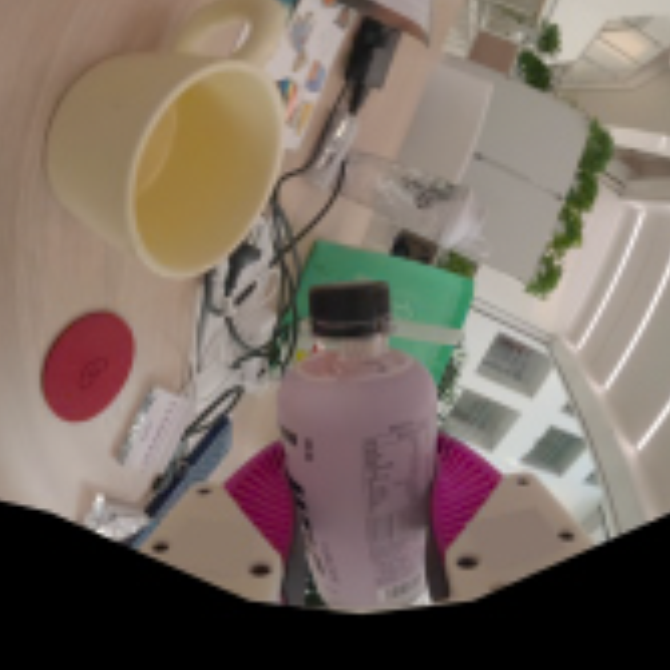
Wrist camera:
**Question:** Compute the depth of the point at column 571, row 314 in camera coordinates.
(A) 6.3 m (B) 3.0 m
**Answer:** A

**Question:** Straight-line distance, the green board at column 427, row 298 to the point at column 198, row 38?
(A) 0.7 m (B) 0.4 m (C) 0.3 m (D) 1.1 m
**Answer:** B

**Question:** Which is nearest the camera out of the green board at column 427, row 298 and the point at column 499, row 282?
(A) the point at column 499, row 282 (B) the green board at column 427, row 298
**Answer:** B

